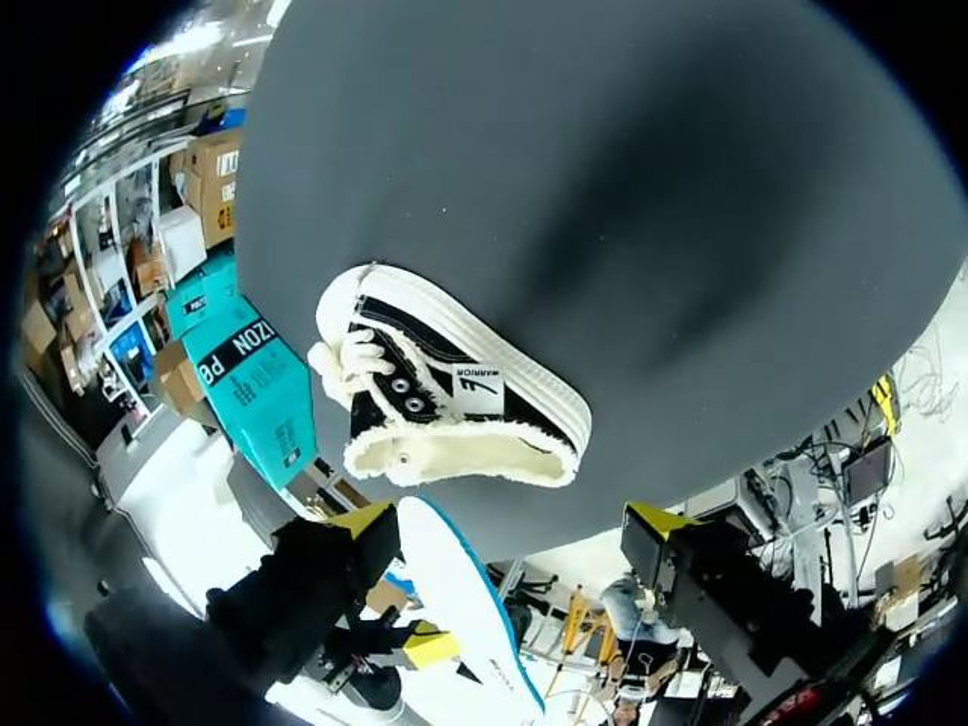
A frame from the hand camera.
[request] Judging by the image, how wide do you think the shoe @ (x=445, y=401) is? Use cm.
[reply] Approx. 13.2 centimetres.
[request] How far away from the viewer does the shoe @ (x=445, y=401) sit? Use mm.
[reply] Approx. 193 millimetres.
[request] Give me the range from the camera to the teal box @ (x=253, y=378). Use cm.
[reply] Approx. 36.1 centimetres.
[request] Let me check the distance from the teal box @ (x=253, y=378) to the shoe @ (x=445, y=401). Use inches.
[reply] Approx. 14.7 inches.
